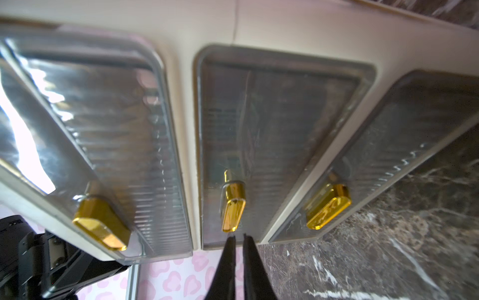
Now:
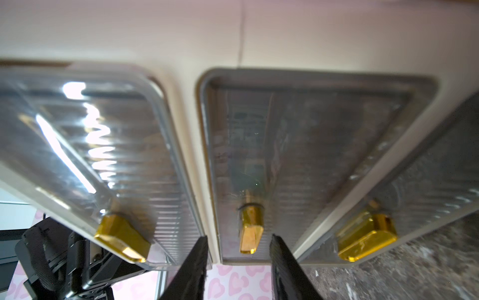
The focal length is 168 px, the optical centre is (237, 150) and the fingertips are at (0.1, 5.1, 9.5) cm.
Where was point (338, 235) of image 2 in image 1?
[306, 208]
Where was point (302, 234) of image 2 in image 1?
[277, 210]
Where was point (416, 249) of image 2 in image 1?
[364, 215]
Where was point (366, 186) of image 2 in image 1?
[328, 159]
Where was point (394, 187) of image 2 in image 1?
[347, 162]
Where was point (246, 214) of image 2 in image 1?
[230, 191]
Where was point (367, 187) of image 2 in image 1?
[329, 160]
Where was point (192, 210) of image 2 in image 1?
[178, 189]
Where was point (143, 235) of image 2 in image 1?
[124, 222]
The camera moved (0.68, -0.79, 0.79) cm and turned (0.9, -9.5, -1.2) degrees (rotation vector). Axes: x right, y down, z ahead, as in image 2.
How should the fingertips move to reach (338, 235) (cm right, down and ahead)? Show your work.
In image 1: (306, 208)
Lens distortion: small
Without the rotation = (306, 208) rotated by (-0.9, 9.5, 1.2) degrees = (340, 218)
Shift in y = 218 - 235 = -17 px
Pixels from centre = 218 - 150 = 68 px
Depth = (focal length * move down - pixels from centre * move ahead) / shift = (168 * (-0.79) - 68 * 0.79) / (-17) = (-132.72 - 53.72) / (-17) = -186.44 / (-17) = 11.0 cm
Right of the camera: about 6.6 cm
Down from the camera: about 5.2 cm
Offset = (right, down, depth) - fingertips = (6.6, 5.2, 11.0) - (0.1, 5.1, 9.5) = (6.5, 0.1, 1.5) cm
If I closed now, would that point be between the fingertips? no
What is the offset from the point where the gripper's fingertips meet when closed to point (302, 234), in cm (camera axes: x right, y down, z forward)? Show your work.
In image 1: (277, 210)
Lens distortion: small
Without the rotation = (277, 210) rotated by (-0.9, 9.5, 1.2) degrees = (307, 218)
Shift in y = 218 - 234 = -16 px
Pixels from centre = 218 - 150 = 68 px
Depth = (focal length * move down - pixels from centre * move ahead) / shift = (168 * (-0.79) - 68 * 0.79) / (-16) = (-132.72 - 53.72) / (-16) = -186.44 / (-16) = 11.7 cm
Right of the camera: about 4.5 cm
Down from the camera: about 5.5 cm
Offset = (right, down, depth) - fingertips = (4.5, 5.5, 11.7) - (0.1, 5.1, 9.5) = (4.4, 0.4, 2.2) cm
If I closed now, would that point be between the fingertips? no
